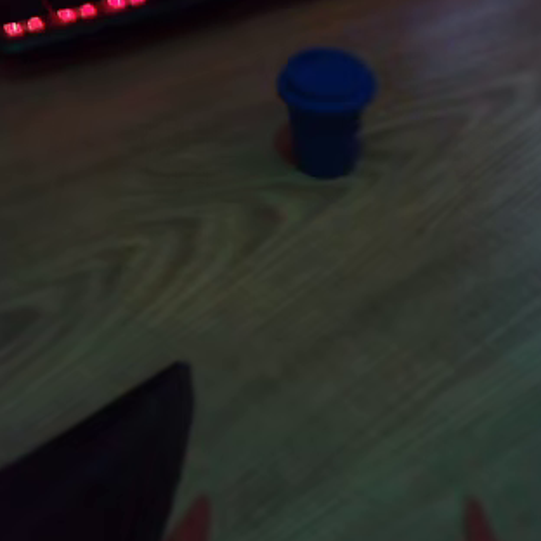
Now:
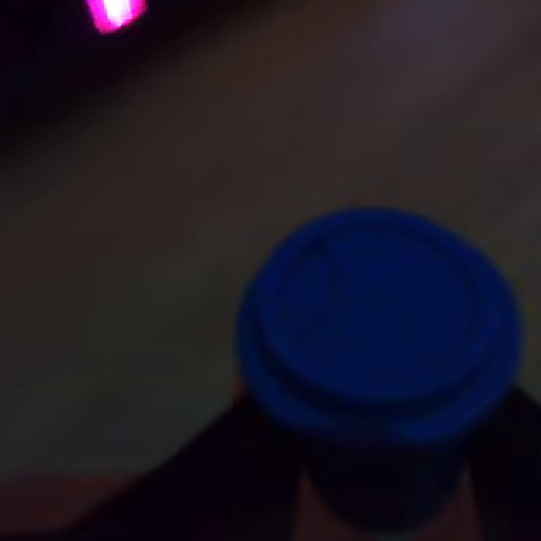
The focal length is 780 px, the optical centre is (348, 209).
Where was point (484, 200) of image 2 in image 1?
[431, 86]
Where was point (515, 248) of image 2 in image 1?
[439, 107]
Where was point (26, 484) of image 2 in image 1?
[175, 148]
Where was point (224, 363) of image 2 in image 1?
[275, 124]
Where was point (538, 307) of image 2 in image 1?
[440, 129]
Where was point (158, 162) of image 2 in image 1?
[264, 48]
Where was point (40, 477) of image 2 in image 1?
[181, 146]
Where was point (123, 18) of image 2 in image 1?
out of view
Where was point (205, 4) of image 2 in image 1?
out of view
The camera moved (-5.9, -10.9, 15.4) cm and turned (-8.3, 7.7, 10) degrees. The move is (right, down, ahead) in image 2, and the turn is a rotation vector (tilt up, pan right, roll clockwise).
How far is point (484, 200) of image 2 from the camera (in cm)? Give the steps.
Same point in image 1: (431, 86)
Lens distortion: small
Corrected for the turn = (431, 86) rotated by (8.3, -7.7, -10) degrees = (294, -36)
Disparity in y = -36 - 200 = -236 px
Pixels from centre = -36 - 209 = -245 px
Depth = (focal length * move down - pixels from centre * move ahead) / disparity = (780 * (-10.9) - (-245) * 15.4) / (-236) = (-8502 - (-3773)) / (-236) = -4729 / (-236) = 20.0 cm
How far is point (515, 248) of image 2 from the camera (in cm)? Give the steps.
Same point in image 1: (439, 107)
Lens distortion: small
Corrected for the turn = (439, 107) rotated by (8.3, -7.7, -10) degrees = (306, -15)
Disparity in y = -15 - 248 = -263 px
Pixels from centre = -15 - 209 = -224 px
Depth = (focal length * move down - pixels from centre * move ahead) / disparity = (780 * (-10.9) - (-224) * 15.4) / (-263) = (-8502 - (-3449.6)) / (-263) = -5052.4 / (-263) = 19.2 cm
